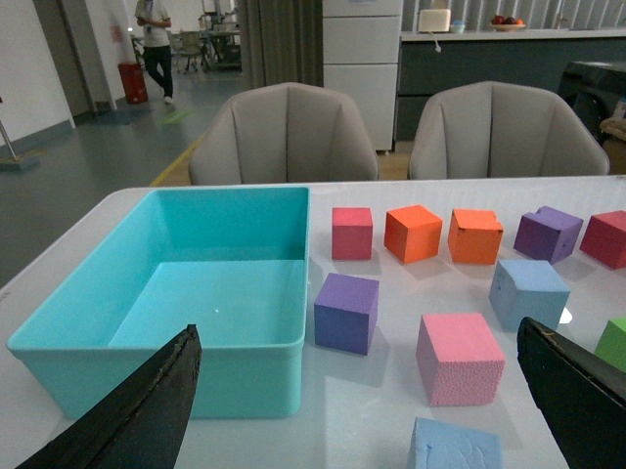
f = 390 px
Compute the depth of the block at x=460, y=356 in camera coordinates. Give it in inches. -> 13.4
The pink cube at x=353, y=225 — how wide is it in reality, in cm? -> 5.6
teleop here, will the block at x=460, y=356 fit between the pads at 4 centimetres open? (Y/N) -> N
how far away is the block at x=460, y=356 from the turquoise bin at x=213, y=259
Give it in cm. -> 38.8
